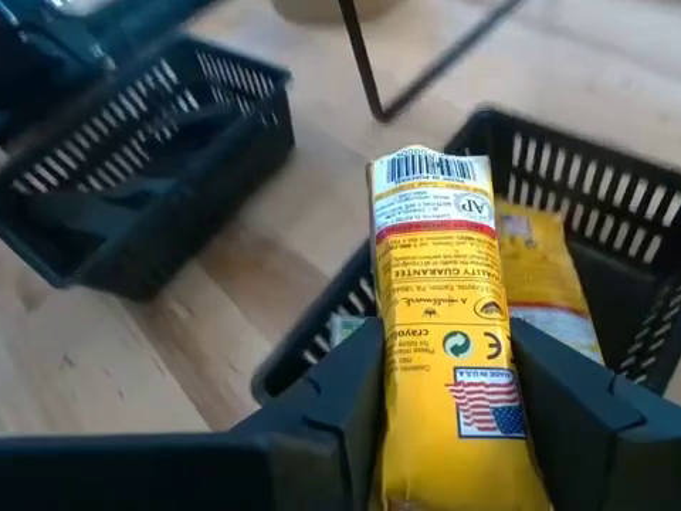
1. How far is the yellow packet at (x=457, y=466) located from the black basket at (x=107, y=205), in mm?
They're about 249 mm apart.
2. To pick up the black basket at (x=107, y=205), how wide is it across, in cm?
16 cm
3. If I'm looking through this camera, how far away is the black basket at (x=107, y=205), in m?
Around 0.25 m.
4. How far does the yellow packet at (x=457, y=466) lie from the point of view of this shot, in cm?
The camera is 8 cm from the yellow packet at (x=457, y=466).
